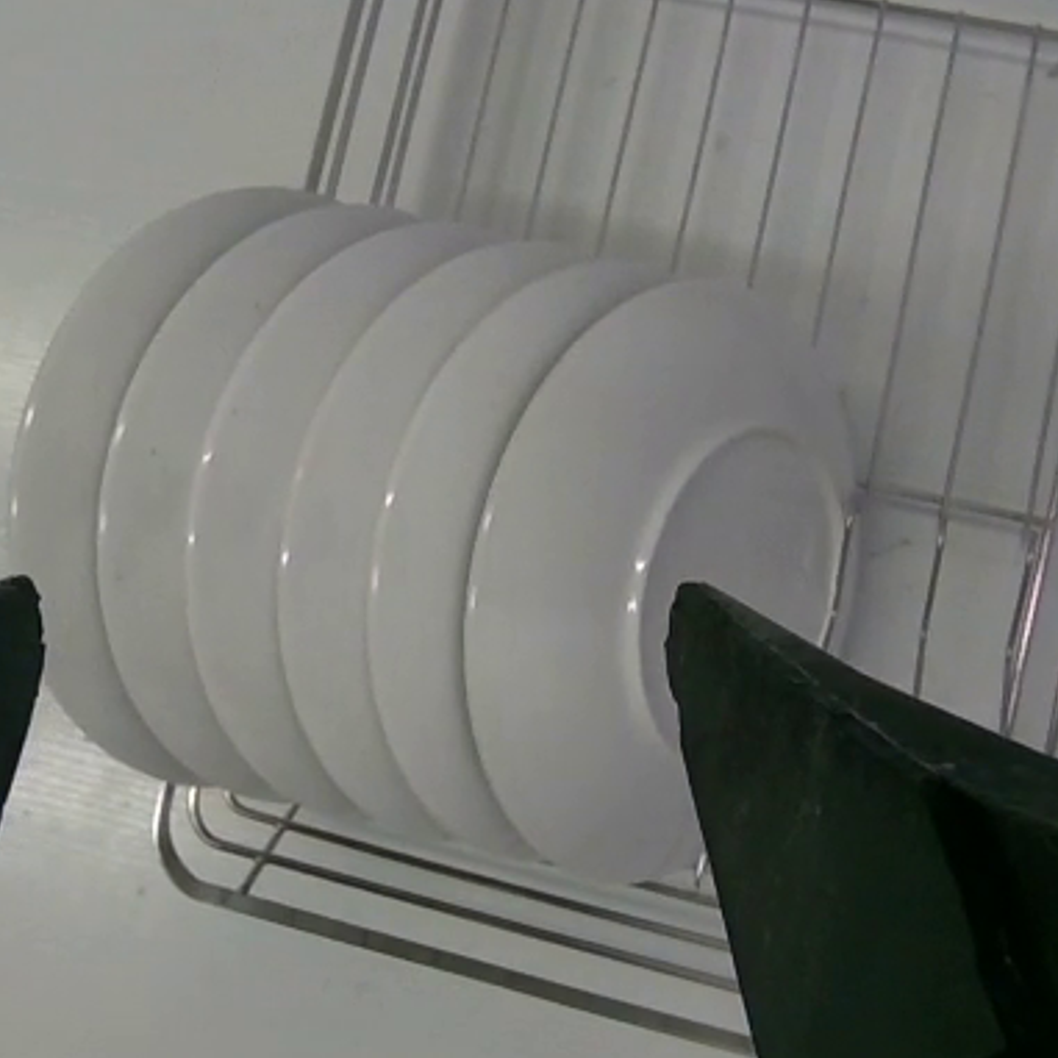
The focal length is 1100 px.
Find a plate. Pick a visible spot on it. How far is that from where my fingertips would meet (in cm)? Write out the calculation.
Where the fingertips would meet: pixel (349, 605), depth ≈ 14.9 cm
Plate: pixel (678, 454), depth ≈ 31.3 cm
Forward = object depth − fingertip depth = 31.3 − 14.9 = 16.4 cm
Right of the fingertips ≈ 8.8 cm
Down from the fingertips ≈ -2.3 cm
Distance = √(forward² + right² + down²) = √(16.4² + 8.8² + (-2.3)²) = 18.8 cm
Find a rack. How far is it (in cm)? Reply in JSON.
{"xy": [901, 106], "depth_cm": 44.6}
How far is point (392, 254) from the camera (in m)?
0.324
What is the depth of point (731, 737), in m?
0.121
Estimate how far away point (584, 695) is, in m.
0.303
